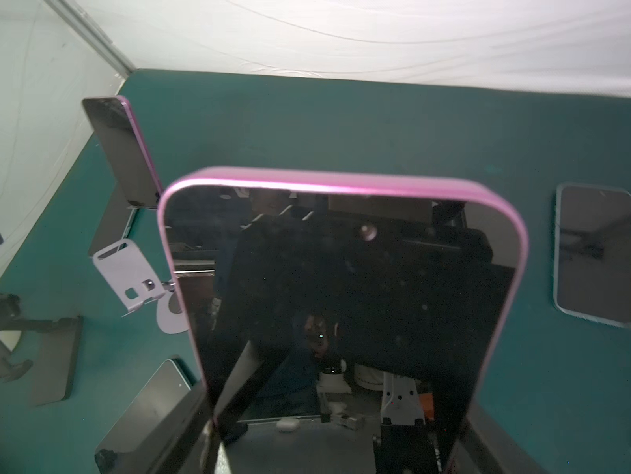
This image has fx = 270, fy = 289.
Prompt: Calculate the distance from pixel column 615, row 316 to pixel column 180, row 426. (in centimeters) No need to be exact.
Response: I get 39cm.

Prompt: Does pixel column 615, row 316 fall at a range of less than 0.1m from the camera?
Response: No

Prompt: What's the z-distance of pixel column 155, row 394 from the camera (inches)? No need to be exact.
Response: About 15in.

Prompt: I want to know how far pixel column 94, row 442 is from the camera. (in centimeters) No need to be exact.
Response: 39cm.

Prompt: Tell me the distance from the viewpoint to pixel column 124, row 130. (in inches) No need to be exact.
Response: I'd say 14in.

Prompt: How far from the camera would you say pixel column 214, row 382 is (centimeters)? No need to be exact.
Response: About 7cm from the camera.

